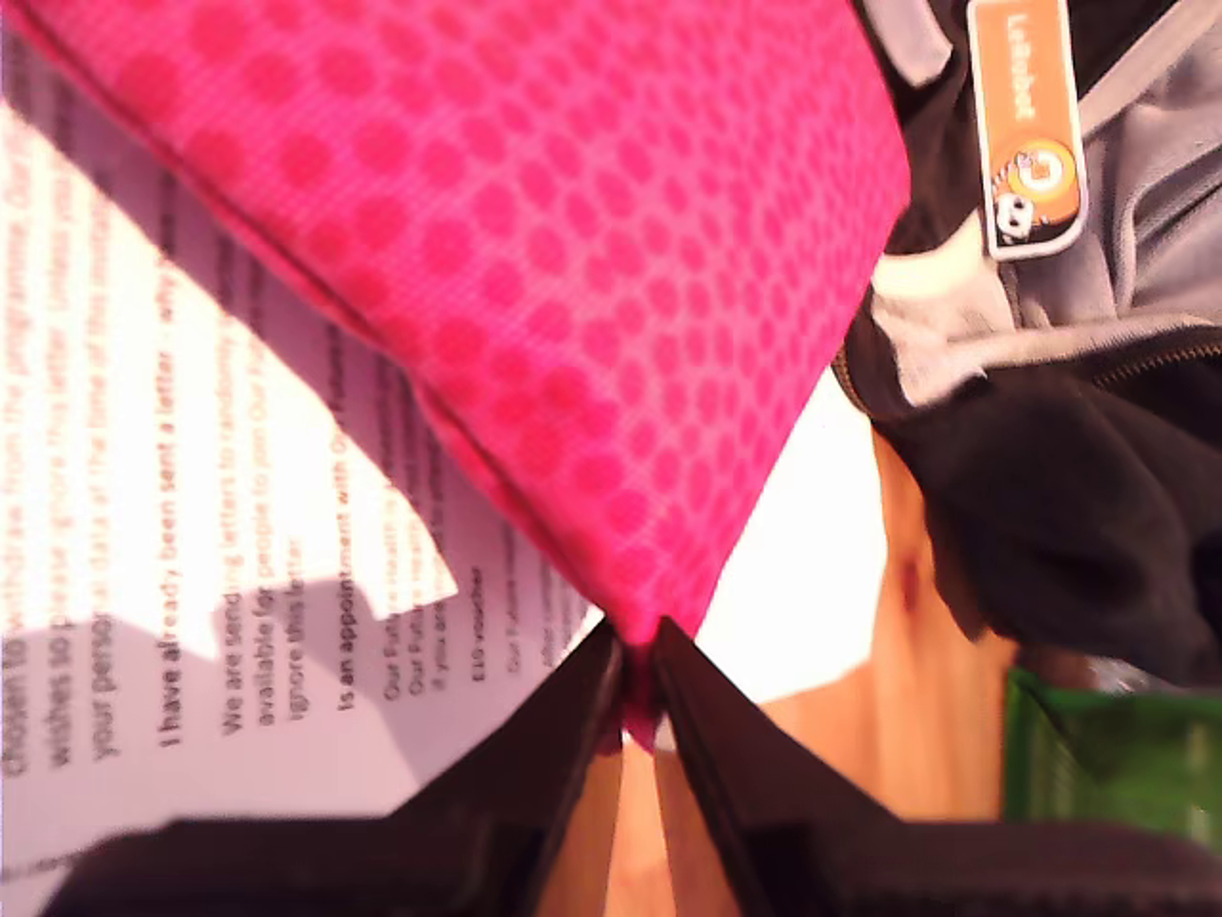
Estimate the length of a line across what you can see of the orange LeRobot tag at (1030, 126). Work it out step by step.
Actual size ≈ 3.6 cm
Edges: (977, 131), (1078, 122)
Size in pixels = sqrt((1078 - 977)^2 + (131 - 122)^2) = 101 px
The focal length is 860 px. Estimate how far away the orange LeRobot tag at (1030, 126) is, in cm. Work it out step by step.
Depth = focal length * actual size / size in pixels = 860 * 3.6 / 101 = 30.7 cm
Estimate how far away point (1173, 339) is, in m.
0.30
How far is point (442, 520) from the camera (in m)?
0.15
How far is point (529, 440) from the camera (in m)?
0.11
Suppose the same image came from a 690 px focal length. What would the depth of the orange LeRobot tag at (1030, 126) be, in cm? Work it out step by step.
Depth = focal length * actual size / size in pixels = 690 * 3.6 / 101 = 24.6 cm
